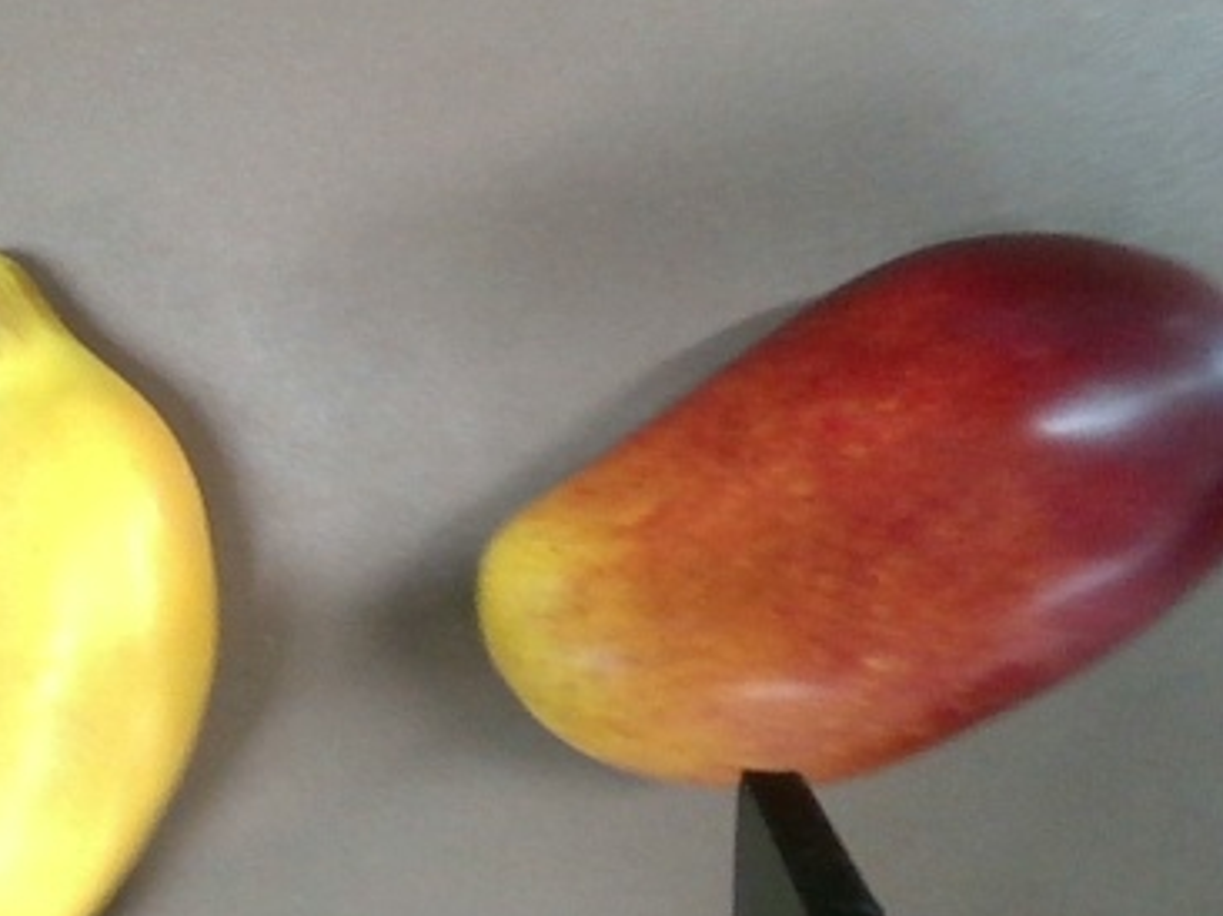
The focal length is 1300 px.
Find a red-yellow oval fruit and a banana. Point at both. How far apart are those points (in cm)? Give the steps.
Red-yellow oval fruit: pixel (1007, 439), depth ≈ 17.0 cm
Banana: pixel (95, 620), depth ≈ 20.3 cm
Offset in the image plane ≈ 13.2 cm
Depth offset = 20.3 - 17.0 = 3.3 cm
Straight-line distance = √(offset in the image plane² + depth offset²) = √(13.2² + 3.3²) = 13.6 cm
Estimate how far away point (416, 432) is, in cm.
23.2
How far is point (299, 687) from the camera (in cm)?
23.4
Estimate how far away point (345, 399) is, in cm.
23.2
